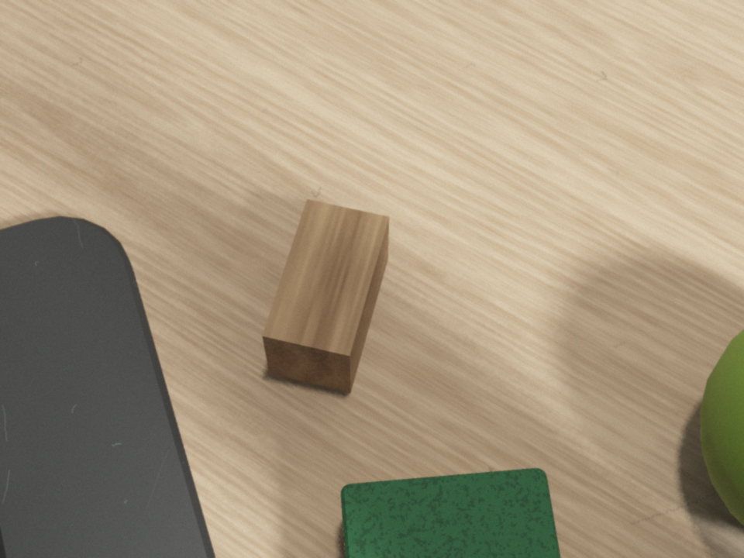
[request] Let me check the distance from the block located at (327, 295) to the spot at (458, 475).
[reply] Close to 6.7 centimeters.
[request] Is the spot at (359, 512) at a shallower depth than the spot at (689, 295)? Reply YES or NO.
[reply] YES
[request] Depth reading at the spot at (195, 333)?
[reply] 36.6 centimeters or so.
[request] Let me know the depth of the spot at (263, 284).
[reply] 37.4 centimeters.
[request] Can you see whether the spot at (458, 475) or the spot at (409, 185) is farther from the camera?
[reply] The spot at (409, 185).
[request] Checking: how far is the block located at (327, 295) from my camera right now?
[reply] I'd say 34.2 centimeters.
